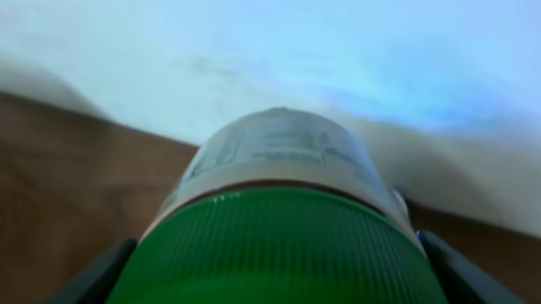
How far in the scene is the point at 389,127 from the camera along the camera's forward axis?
34.6 centimetres

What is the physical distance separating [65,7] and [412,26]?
14.14 inches

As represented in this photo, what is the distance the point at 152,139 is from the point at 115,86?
0.295 ft

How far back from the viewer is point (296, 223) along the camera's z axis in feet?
0.21

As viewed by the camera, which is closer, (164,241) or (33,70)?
(164,241)

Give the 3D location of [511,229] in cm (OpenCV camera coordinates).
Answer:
(24.9, 7.9, 39.0)

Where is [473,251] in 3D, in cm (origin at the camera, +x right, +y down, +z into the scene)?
(20.4, 9.9, 38.1)

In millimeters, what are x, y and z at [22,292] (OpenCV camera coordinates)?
(-272, 154, 419)

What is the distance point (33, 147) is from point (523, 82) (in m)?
0.61

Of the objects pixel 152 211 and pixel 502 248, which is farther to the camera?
pixel 152 211

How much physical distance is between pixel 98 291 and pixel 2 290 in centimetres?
46.1

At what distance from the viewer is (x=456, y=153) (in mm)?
339

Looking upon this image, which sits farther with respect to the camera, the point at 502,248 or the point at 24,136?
the point at 24,136

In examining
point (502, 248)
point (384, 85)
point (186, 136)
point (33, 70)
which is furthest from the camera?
point (33, 70)

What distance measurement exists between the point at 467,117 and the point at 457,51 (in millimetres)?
65

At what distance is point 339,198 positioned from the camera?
71mm

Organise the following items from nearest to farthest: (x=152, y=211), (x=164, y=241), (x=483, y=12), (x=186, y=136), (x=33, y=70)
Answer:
(x=164, y=241) < (x=483, y=12) < (x=152, y=211) < (x=186, y=136) < (x=33, y=70)

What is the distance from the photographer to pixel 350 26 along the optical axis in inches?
11.03

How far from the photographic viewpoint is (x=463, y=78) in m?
0.28

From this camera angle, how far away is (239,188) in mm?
72

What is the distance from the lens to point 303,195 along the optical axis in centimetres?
6.9

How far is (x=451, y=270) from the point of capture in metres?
0.07

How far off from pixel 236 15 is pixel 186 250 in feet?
0.94
